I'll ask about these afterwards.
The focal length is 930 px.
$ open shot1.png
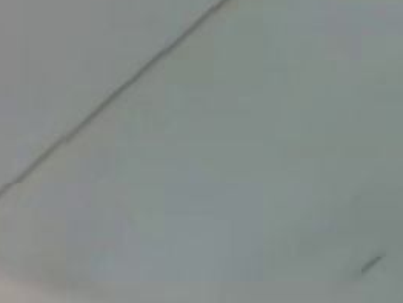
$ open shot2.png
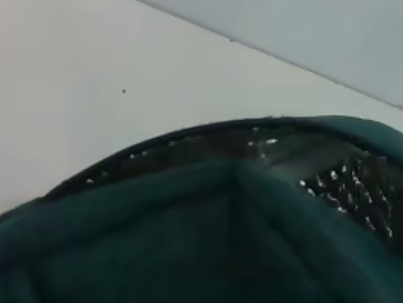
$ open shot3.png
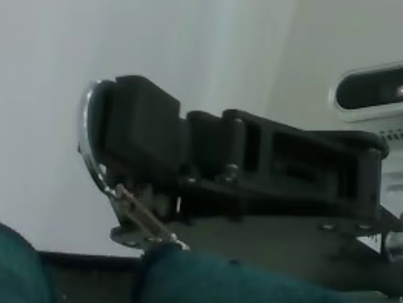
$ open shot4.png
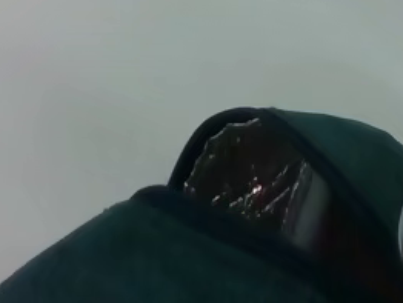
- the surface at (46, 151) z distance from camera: 458 mm
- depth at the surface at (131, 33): 518 mm
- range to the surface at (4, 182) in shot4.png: 442 mm
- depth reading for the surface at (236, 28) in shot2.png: 584 mm
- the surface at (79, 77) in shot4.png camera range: 491 mm
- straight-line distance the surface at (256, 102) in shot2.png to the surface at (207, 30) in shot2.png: 55 mm
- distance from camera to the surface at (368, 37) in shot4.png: 550 mm
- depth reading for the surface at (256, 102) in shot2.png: 590 mm
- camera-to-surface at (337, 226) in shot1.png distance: 714 mm
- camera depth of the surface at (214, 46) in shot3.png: 1224 mm
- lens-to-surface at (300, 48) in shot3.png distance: 1532 mm
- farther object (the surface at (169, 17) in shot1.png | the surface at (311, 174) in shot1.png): The surface at (311, 174) in shot1.png
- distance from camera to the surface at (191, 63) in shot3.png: 1161 mm
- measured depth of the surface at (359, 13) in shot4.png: 563 mm
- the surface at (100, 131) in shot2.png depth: 461 mm
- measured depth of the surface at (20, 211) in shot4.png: 434 mm
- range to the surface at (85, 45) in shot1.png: 471 mm
